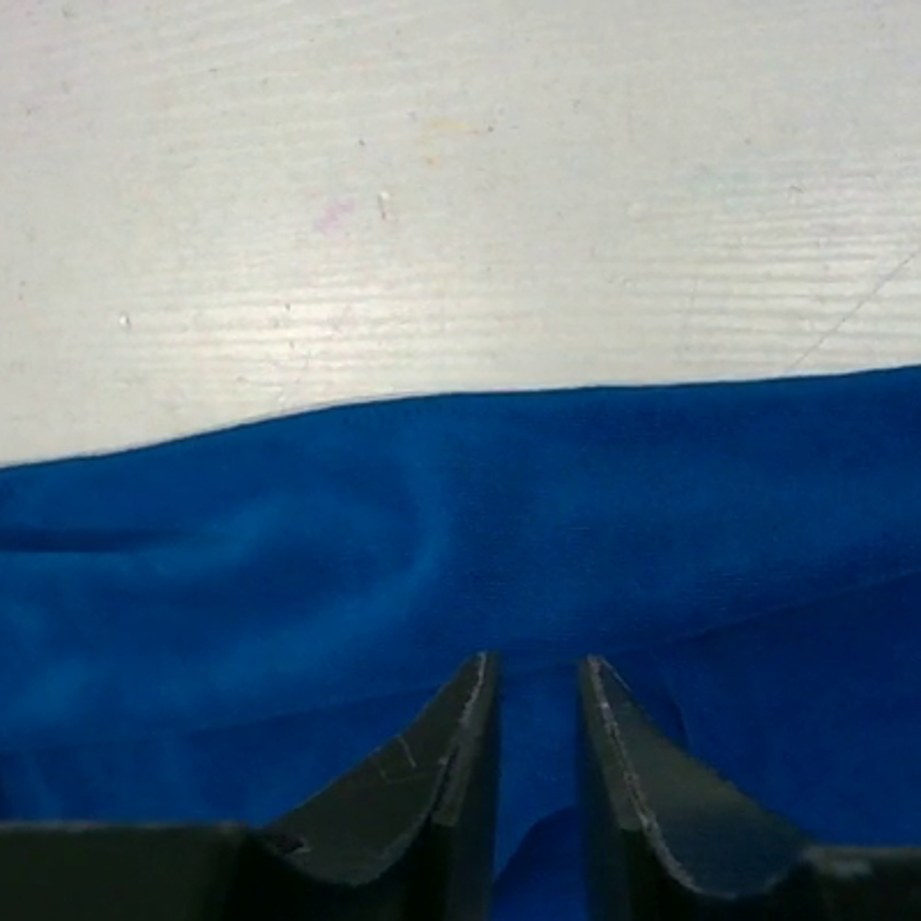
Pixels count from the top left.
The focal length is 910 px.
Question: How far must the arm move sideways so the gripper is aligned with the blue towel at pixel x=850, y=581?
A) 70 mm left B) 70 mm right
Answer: B

